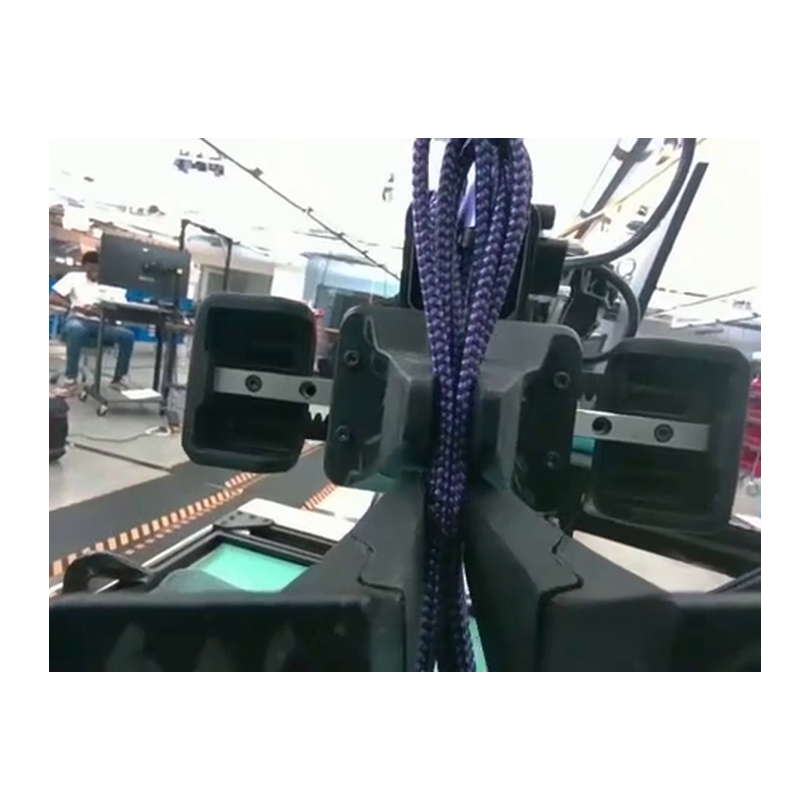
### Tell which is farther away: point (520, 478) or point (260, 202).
point (260, 202)

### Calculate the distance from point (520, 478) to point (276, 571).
1.6 ft

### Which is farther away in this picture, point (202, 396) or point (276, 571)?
point (276, 571)

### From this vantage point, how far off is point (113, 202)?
14.9 ft

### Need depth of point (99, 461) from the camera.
9.2 ft

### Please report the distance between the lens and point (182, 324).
13.0 ft

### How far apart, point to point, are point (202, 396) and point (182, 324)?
13.9 ft

